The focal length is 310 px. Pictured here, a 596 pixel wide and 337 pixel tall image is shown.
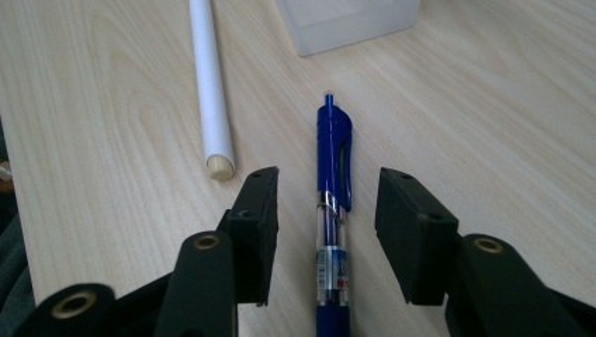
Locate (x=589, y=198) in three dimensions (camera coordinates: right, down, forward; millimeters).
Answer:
(121, 12, 126)

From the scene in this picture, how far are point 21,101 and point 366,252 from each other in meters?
0.204

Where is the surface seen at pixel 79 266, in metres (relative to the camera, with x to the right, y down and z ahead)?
(-0.093, 0.041, 0.129)

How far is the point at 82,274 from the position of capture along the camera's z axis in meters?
0.127

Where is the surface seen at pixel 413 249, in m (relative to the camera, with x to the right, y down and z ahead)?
(0.029, 0.019, 0.074)

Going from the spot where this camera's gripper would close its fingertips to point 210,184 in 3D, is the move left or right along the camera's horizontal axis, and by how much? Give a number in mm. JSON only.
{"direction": "left", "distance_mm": 49}

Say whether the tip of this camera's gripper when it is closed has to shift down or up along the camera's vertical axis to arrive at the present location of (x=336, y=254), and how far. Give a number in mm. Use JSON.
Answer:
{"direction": "down", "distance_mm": 24}

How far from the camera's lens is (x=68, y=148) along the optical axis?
15.6cm

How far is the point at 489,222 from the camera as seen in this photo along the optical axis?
0.124 metres

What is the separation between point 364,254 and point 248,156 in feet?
0.226

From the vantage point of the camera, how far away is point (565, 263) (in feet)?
0.379

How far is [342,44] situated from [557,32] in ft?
0.385

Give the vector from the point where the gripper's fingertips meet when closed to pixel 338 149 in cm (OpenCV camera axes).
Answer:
(0.9, -1.7, 2.2)

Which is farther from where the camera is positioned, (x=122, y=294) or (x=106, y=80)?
(x=106, y=80)

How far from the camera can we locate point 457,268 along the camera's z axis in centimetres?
6.8

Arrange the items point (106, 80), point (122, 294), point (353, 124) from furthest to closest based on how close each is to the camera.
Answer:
point (106, 80)
point (353, 124)
point (122, 294)

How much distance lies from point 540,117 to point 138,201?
193mm

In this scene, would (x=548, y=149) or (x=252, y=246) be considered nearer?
(x=252, y=246)

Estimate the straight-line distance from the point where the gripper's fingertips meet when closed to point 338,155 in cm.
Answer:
2.7

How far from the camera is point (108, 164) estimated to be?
0.491 ft

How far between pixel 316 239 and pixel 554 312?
8.3 cm

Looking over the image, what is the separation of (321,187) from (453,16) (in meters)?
0.136

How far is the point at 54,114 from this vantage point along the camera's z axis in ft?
0.546

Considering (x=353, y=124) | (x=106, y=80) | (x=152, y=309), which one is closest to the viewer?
(x=152, y=309)

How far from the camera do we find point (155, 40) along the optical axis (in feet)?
0.613

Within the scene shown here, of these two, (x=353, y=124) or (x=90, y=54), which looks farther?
(x=90, y=54)

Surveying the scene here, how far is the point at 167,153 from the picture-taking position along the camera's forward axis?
15.0 centimetres
